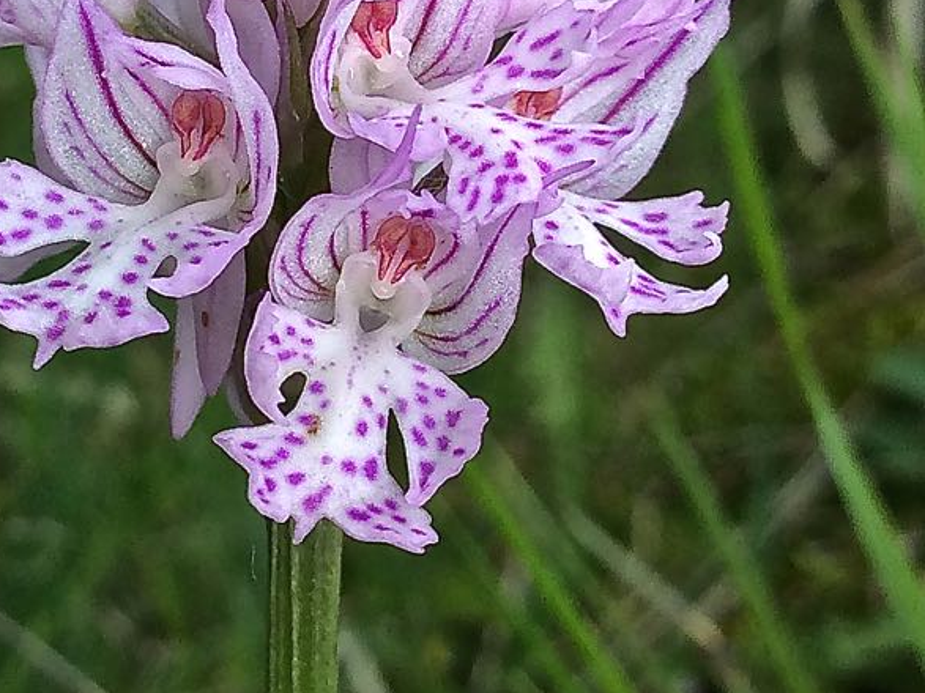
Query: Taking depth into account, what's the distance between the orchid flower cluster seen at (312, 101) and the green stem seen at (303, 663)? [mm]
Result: Around 22mm.
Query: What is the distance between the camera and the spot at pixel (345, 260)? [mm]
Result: Around 91mm.
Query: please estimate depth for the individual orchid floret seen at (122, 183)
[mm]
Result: Around 95mm.
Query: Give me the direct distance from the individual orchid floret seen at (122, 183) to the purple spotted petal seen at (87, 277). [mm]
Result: Around 8mm.
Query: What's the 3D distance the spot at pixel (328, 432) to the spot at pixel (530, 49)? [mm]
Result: Around 17mm.
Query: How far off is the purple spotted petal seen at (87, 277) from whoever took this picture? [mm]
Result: Around 88mm.
